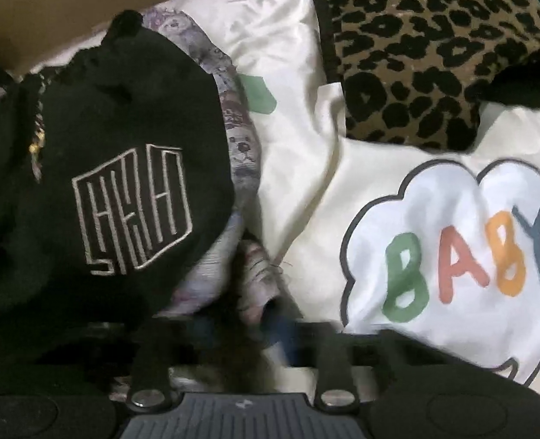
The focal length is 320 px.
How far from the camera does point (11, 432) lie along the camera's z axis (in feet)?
0.110

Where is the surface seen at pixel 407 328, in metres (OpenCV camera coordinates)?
(0.070, 0.053, 0.145)

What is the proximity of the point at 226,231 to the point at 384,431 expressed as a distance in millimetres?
136

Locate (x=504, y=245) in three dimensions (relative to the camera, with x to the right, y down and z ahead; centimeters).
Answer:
(13.7, 1.3, 15.0)

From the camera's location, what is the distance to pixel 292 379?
14.8cm

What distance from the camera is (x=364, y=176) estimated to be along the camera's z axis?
18.7cm

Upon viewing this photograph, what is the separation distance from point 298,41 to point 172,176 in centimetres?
16.8

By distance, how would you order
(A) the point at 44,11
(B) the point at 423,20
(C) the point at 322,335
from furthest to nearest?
(A) the point at 44,11 → (B) the point at 423,20 → (C) the point at 322,335

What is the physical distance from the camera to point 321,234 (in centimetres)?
18.2

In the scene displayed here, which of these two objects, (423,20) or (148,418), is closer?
(148,418)

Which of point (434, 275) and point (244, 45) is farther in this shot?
point (244, 45)

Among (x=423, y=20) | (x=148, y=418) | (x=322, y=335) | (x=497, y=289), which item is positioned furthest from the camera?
(x=423, y=20)

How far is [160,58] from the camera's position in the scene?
260mm

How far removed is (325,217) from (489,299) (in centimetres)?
10.7

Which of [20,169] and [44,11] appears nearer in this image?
[20,169]

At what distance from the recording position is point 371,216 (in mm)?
177

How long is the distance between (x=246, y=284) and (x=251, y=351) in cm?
3.5

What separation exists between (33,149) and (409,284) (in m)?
0.365

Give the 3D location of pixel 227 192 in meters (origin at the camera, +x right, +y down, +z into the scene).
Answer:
(-0.024, -0.015, 0.179)

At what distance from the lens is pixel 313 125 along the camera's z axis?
0.666 feet

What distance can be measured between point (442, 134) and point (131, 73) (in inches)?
11.11

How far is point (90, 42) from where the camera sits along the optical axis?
0.420 meters

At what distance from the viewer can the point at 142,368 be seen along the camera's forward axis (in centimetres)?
6.3
